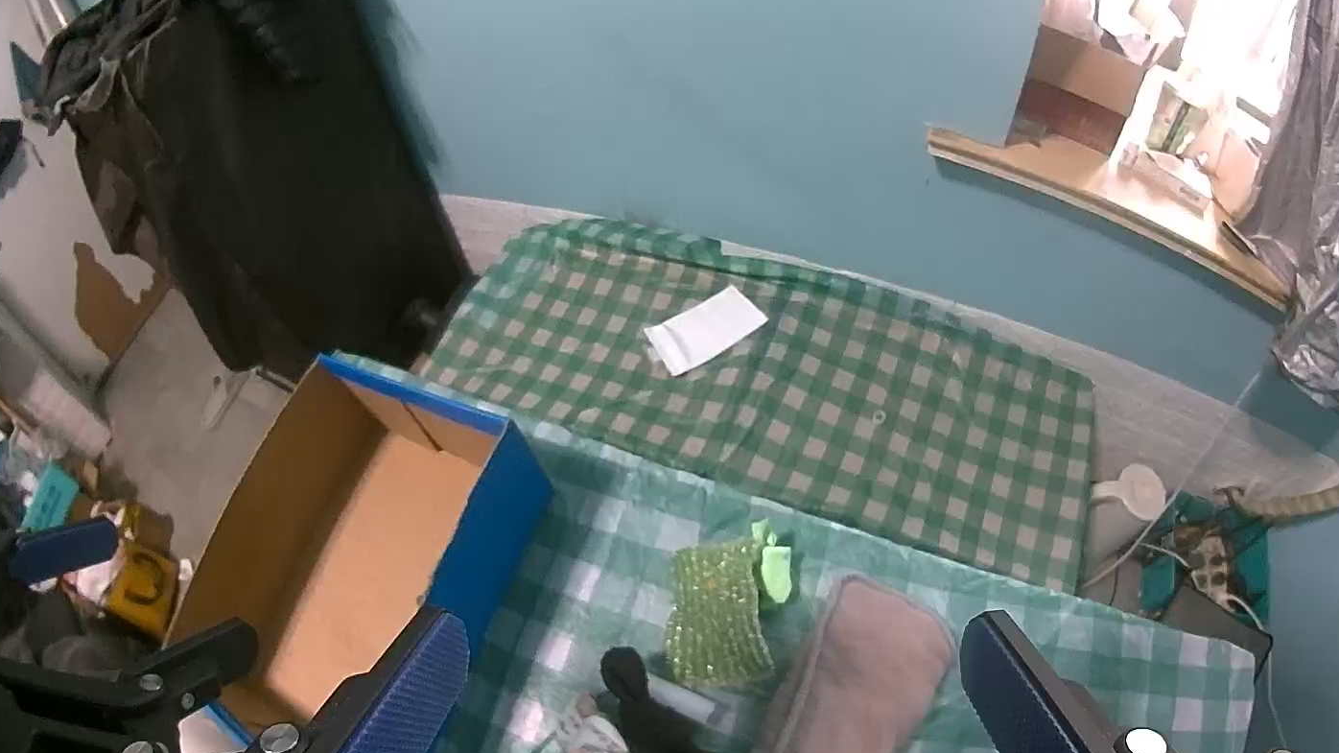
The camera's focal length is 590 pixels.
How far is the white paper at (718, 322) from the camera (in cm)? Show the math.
Physical size: about 18.4 cm
Edge pixels: (658, 353), (754, 305)
Size in pixels = sqrt((754 - 658)^2 + (353 - 305)^2) = 107 px
Depth = focal length * physical size / size in pixels = 590 * 18.4 / 107 = 101.5 cm
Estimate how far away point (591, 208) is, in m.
1.063
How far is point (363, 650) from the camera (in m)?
0.412
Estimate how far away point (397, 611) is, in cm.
43.0
